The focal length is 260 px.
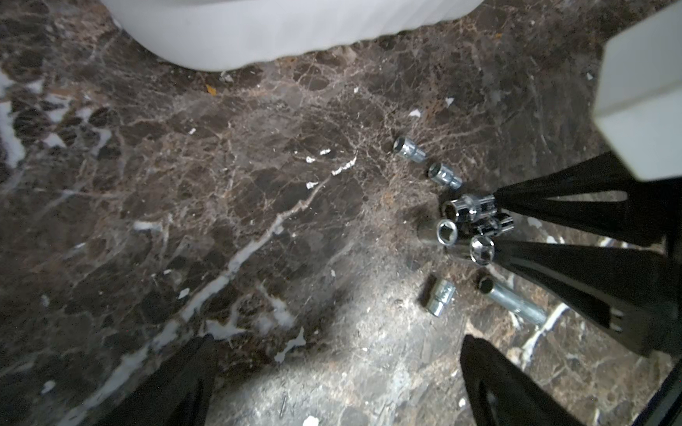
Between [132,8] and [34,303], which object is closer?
[132,8]

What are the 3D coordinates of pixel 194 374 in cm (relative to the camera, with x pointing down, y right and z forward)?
(4.3, -4.2, 7.7)

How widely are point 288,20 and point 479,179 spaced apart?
14.4 centimetres

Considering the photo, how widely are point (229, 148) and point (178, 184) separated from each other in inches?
1.10

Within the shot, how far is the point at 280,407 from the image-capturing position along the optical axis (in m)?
0.13

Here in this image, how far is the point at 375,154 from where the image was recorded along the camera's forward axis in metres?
0.15

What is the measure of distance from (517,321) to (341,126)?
16.2 centimetres

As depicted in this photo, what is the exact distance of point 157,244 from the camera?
118mm

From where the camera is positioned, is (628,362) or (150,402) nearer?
(150,402)

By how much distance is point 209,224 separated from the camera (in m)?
0.12

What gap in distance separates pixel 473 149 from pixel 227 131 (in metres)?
0.15

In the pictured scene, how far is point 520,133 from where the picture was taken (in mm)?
190

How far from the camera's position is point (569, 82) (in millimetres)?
212

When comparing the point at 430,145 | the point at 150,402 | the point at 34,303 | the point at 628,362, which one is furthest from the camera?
the point at 628,362

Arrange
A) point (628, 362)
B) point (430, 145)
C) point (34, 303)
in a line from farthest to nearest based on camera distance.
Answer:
point (628, 362) → point (430, 145) → point (34, 303)

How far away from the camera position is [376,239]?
148 mm

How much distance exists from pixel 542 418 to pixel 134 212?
0.16 meters

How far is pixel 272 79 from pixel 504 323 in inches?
7.76

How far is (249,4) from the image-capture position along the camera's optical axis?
3.35 inches

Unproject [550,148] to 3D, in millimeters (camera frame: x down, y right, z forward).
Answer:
(-46, 161, 198)

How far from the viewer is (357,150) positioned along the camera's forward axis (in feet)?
0.49

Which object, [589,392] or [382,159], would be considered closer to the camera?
[382,159]

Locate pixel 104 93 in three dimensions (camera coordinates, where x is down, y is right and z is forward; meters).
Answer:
(-0.051, -0.107, 0.117)
